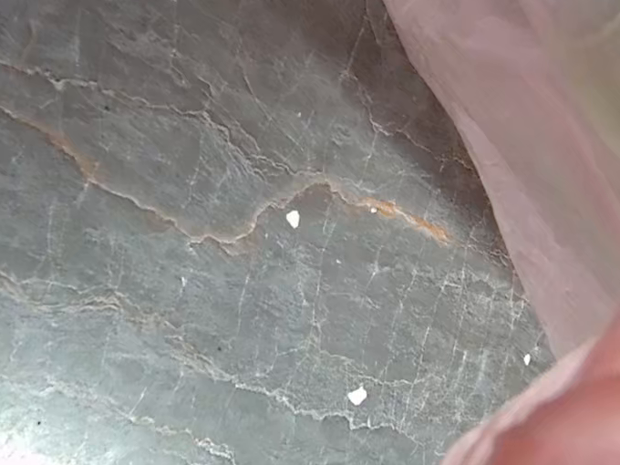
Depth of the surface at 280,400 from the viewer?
25.5 cm.
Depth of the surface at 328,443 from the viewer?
27.0 cm.
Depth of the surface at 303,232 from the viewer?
24.9 cm.
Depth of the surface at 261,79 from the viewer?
23.1 cm.
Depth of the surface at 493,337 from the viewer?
30.8 cm.
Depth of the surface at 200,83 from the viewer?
22.0 cm.
